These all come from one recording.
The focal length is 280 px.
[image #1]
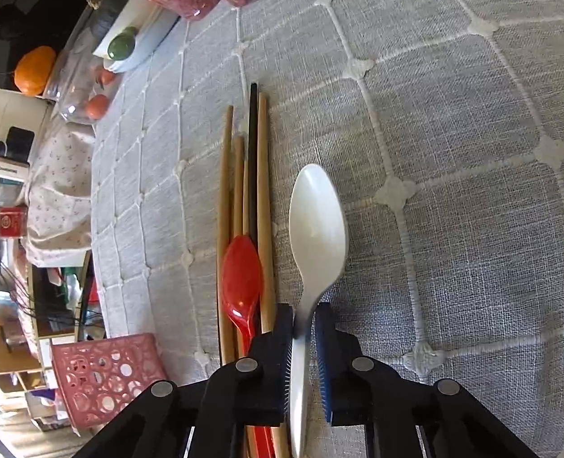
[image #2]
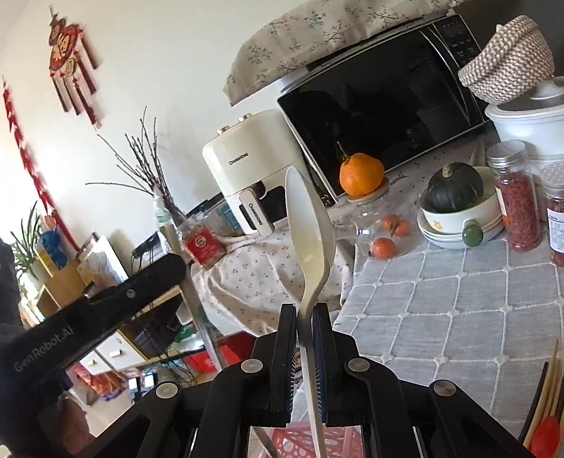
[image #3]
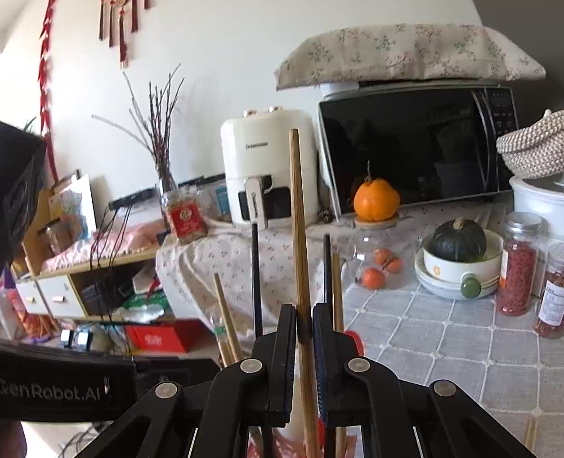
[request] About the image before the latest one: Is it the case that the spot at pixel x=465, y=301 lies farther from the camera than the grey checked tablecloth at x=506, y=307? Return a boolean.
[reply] true
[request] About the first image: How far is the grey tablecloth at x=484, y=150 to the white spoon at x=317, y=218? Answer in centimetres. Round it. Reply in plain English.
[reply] Taking depth into account, the grey tablecloth at x=484, y=150 and the white spoon at x=317, y=218 are 8 centimeters apart.
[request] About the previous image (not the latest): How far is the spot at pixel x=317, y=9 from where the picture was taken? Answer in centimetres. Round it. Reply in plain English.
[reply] The scene depth at the spot at pixel x=317, y=9 is 41 centimeters.
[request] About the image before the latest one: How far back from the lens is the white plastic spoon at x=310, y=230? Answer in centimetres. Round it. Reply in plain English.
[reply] Seen from the camera, the white plastic spoon at x=310, y=230 lies at a depth of 12 centimeters.
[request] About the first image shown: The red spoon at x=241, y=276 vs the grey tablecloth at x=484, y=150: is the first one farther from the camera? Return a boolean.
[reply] true
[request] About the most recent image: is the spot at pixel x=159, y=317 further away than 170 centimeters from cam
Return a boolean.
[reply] false
